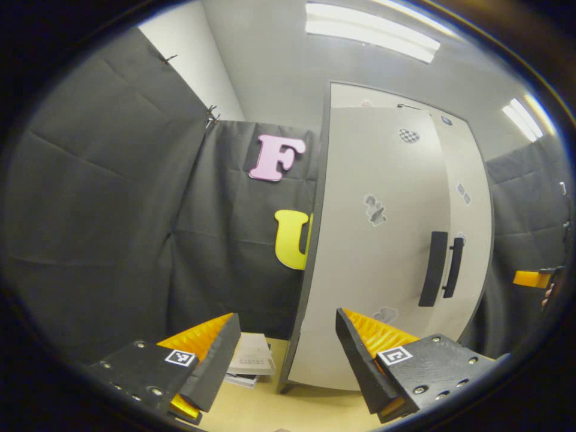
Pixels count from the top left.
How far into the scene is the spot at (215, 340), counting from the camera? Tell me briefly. 91 mm from the camera.
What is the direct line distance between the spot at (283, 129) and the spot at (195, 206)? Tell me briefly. Roughly 940 mm in a straight line.
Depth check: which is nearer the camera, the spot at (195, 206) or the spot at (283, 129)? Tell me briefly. Going with the spot at (195, 206).
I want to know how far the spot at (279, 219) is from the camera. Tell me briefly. 1102 mm or so.
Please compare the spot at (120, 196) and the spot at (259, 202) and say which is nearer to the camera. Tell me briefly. Looks like the spot at (120, 196).
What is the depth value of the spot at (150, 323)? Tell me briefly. Its depth is about 612 mm.
